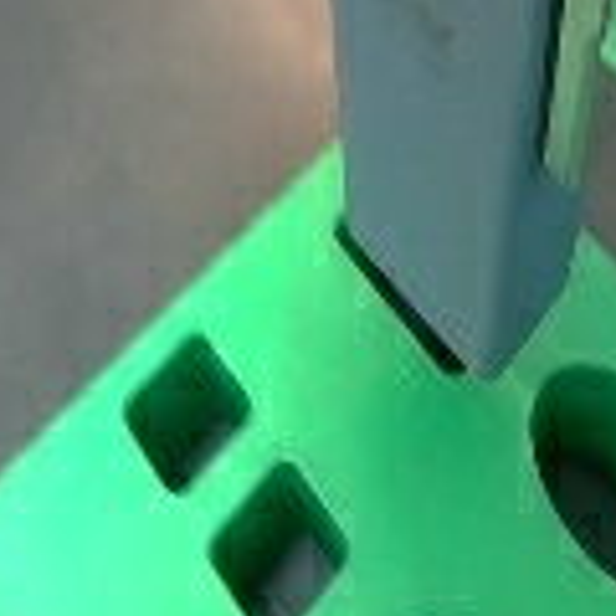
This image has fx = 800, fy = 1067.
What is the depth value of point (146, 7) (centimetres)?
35.2 cm
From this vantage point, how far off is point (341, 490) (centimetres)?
21.7 cm
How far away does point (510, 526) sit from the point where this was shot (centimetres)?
20.8 cm
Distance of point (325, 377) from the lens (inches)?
9.0 in
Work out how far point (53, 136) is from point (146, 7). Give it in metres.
0.059 m
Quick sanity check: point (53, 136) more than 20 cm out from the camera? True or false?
true
